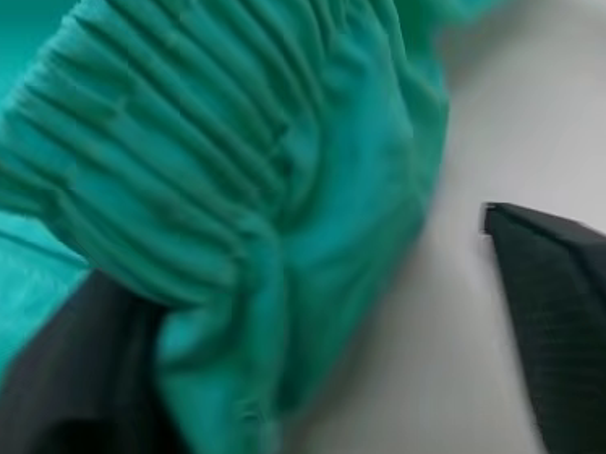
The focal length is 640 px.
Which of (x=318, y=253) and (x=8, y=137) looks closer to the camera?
(x=8, y=137)

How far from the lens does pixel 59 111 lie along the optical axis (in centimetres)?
5.9

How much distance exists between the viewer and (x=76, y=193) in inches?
2.43

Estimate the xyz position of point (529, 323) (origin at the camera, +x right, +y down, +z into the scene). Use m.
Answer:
(0.030, 0.013, 0.088)

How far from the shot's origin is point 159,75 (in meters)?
0.06

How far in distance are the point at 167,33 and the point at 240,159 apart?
15 millimetres

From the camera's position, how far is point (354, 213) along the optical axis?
0.08m

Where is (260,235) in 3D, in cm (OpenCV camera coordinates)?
(-0.5, 0.1, 6.9)

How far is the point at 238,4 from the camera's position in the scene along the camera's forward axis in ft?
0.22

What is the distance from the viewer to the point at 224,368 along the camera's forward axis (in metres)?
0.07

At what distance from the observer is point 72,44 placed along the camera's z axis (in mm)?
58

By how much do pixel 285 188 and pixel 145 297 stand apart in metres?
0.02

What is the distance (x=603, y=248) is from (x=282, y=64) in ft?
0.14

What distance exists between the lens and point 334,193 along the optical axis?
80mm

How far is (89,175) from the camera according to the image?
6.2cm

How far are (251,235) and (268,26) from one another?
23 millimetres

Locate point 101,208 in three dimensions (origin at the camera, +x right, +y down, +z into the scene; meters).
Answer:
(-0.020, -0.002, 0.062)

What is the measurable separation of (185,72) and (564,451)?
0.210 feet
